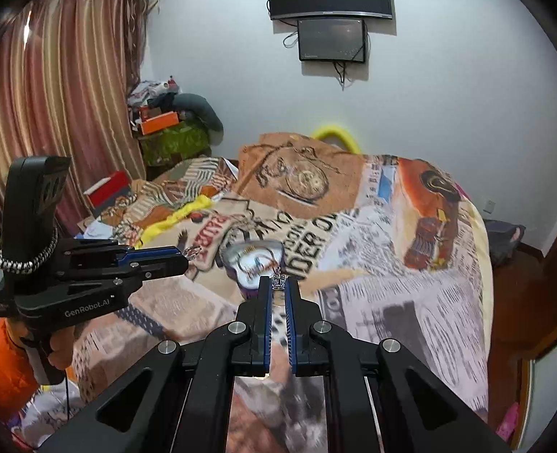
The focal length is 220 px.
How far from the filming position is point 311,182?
2.110ft

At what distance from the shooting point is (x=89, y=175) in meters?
1.267

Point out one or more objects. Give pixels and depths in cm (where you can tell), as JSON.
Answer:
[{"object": "small silver earring", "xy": [278, 280]}, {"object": "cluttered shelf", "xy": [165, 134], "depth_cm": 134.9}]

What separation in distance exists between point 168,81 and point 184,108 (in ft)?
1.138

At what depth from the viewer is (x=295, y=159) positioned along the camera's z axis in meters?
0.660

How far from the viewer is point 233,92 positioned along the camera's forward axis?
4.709 ft

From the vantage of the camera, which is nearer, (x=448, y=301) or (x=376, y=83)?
(x=448, y=301)

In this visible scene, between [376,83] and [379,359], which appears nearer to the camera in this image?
[379,359]

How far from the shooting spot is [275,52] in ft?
3.720

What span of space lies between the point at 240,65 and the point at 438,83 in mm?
1313

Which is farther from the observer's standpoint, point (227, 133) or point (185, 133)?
point (227, 133)

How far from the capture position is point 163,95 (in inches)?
49.67

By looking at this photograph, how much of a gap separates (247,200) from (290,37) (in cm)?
120.5

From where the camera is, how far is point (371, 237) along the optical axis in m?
0.403

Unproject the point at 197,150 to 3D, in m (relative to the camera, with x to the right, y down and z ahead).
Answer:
(-0.658, -0.623, 1.664)

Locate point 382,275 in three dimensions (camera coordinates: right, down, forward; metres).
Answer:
(0.157, 0.073, 0.307)

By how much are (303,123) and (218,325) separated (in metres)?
1.409

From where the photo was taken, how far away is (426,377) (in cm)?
4.7
